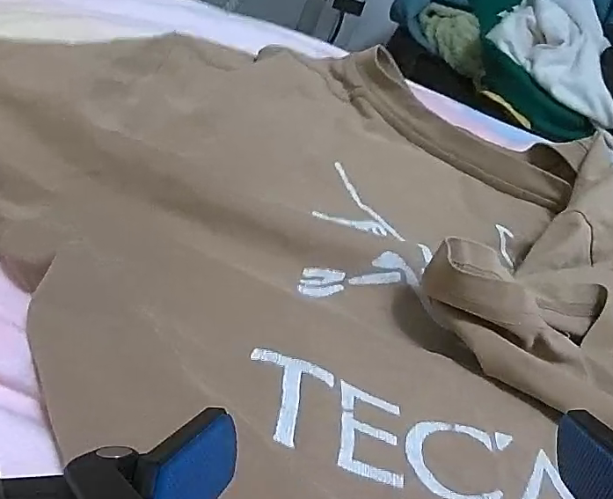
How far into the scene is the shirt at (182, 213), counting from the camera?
0.324 m
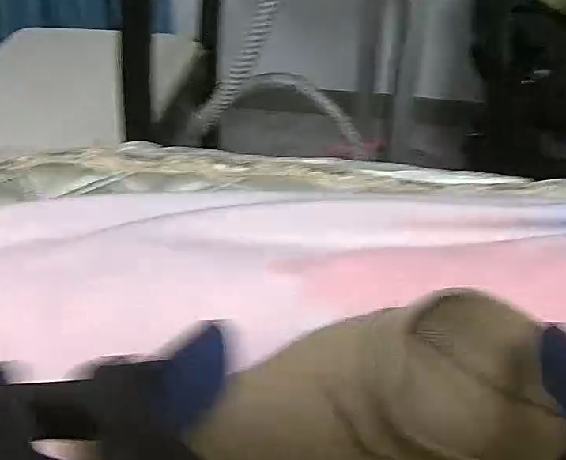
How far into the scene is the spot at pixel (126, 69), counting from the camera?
0.681 m
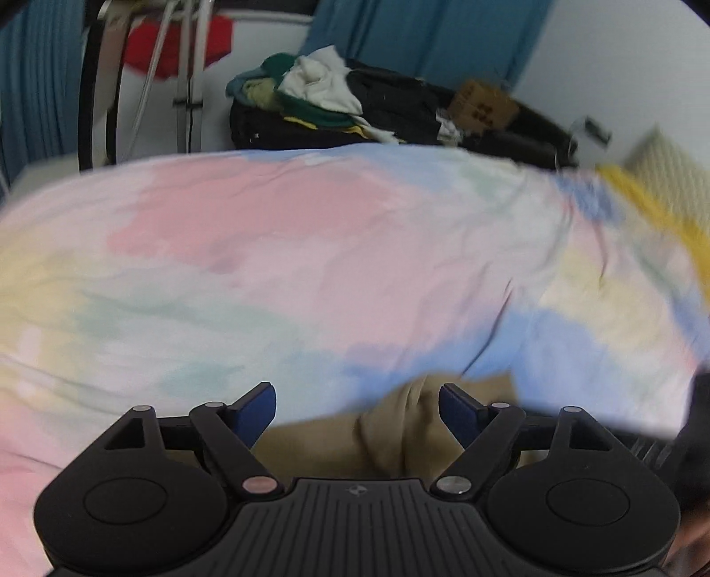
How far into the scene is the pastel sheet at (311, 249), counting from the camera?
0.366 m
